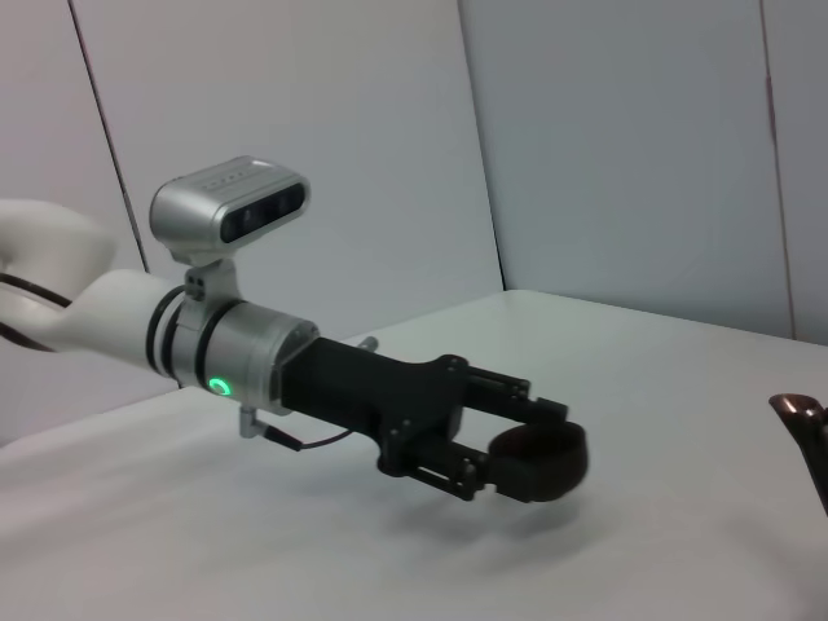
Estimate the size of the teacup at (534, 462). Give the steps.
Real size ≈ 5.3 cm
Opposite edges: (488, 466), (588, 459)
Size in the image = √((588 - 488)² + (466 - 459)²) = 100 px
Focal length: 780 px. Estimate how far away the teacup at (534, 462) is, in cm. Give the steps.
Depth = focal length × real size / size in the image = 780 × 5.3 / 100 = 41.3 cm
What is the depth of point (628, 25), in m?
0.695
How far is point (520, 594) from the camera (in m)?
0.365
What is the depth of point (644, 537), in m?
0.391
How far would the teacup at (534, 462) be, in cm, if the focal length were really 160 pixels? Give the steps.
Depth = focal length × real size / size in the image = 160 × 5.3 / 100 = 8.5 cm
